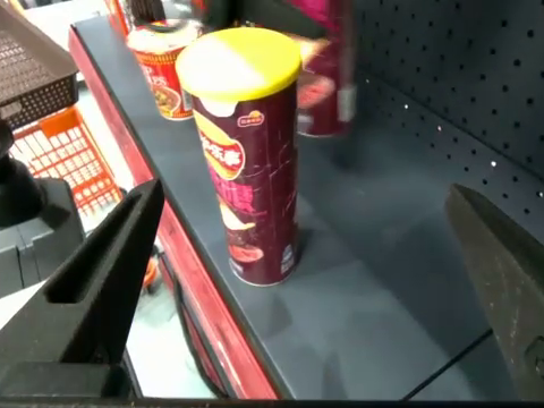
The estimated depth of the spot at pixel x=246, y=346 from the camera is 31.9 centimetres.
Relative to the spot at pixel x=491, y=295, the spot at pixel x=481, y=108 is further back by 27.5 centimetres.
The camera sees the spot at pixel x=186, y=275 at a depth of 39.9 centimetres.
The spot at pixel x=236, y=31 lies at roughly 22.5 centimetres from the camera.
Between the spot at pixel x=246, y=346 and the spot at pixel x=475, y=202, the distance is 26.0 centimetres.
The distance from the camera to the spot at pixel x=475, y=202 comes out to 10.5 centimetres.
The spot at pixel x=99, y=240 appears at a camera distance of 9.3 centimetres.
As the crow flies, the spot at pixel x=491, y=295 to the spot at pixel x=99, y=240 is 10.1 centimetres.
